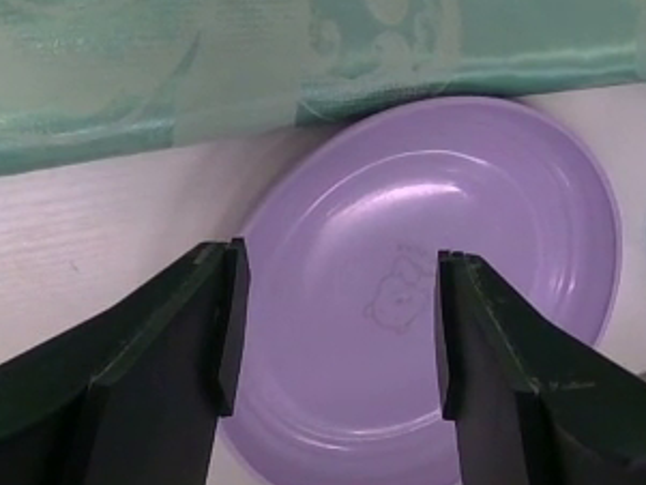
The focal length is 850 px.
Q1. Tell me the distance between the camera and the point at column 131, row 194.
A: 31.6 centimeters B: 15.1 centimeters
A1. A

Q2. Report the depth value at the point at column 101, row 222.
A: 31.7 centimeters B: 17.0 centimeters C: 4.9 centimeters D: 9.1 centimeters
A2. A

Q3. What depth does the camera see the point at column 224, row 39 at?
A: 29.4 centimeters B: 84.0 centimeters C: 49.7 centimeters
A3. A

Q4. camera to the plate at column 509, row 230 distance pls
A: 38.4 centimeters B: 139.9 centimeters C: 73.3 centimeters
A4. A

Q5. the depth at the point at column 391, row 194?
A: 35.4 centimeters B: 22.2 centimeters
A5. A

Q6. I wonder if the point at column 569, row 430 is further away from the camera than the point at column 286, row 301.
A: No B: Yes
A6. A

Q7. What distance separates the point at column 11, row 18 from the camera?
A: 26.9 centimeters B: 15.9 centimeters C: 45.7 centimeters
A7. A

Q8. What's the straight distance from the plate at column 509, row 230 over to the point at column 224, row 39?
A: 32.1 centimeters B: 16.4 centimeters
A8. B

